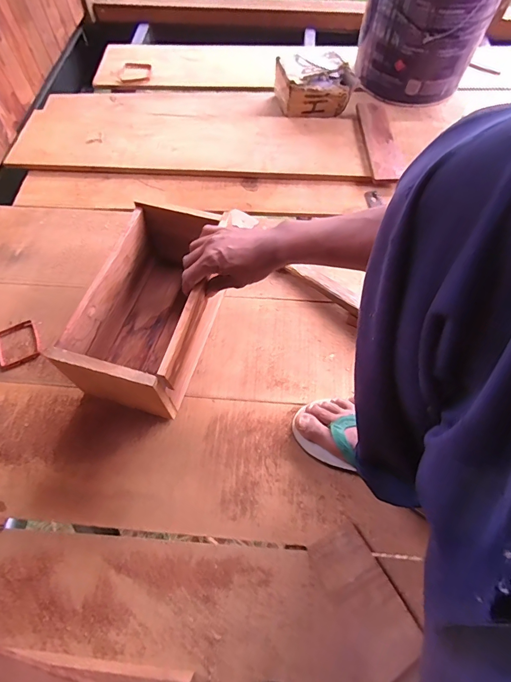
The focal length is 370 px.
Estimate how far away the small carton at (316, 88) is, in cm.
88.5
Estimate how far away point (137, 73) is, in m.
0.969
